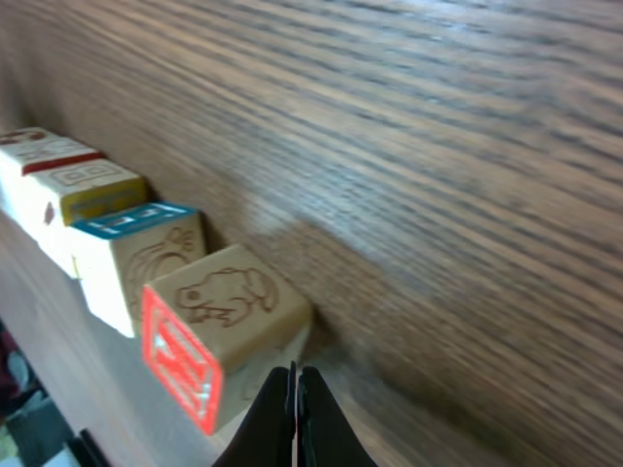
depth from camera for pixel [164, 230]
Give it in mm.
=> about 119 millimeters
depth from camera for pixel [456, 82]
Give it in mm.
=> about 68 millimeters
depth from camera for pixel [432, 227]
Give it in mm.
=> about 79 millimeters
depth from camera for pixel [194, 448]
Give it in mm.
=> about 202 millimeters
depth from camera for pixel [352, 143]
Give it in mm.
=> about 84 millimeters
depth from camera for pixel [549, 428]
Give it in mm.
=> about 77 millimeters
